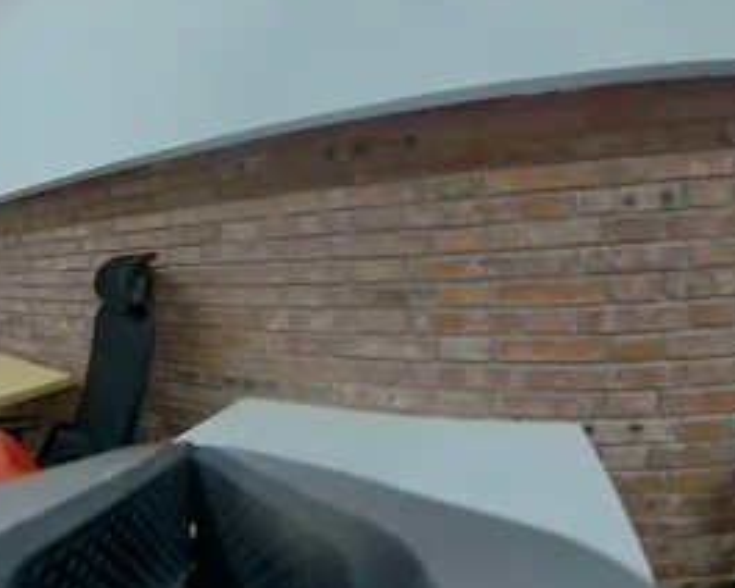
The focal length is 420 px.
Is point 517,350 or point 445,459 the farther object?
point 517,350

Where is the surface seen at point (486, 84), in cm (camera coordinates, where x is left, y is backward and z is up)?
(-23.8, -74.5, 37.4)

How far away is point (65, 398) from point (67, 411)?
0.170 ft

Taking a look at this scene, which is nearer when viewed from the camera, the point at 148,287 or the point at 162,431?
the point at 148,287

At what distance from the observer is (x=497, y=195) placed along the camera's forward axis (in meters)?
0.89

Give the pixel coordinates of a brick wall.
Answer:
(669,264)

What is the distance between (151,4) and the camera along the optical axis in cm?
84.1

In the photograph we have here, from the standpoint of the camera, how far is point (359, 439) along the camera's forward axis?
86.4 cm

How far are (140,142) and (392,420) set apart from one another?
0.91 meters

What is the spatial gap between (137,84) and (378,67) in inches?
24.87

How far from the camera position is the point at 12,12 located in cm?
95.3

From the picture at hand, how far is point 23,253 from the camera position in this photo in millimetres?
1224

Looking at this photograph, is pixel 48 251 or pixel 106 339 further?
pixel 48 251

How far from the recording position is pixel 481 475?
2.379ft

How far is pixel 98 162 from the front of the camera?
94.0 centimetres

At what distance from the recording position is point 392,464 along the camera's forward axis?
771 mm

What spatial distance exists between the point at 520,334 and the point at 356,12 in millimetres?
736

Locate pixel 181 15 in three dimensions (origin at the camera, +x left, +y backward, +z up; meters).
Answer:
(0.422, -0.830, 0.701)
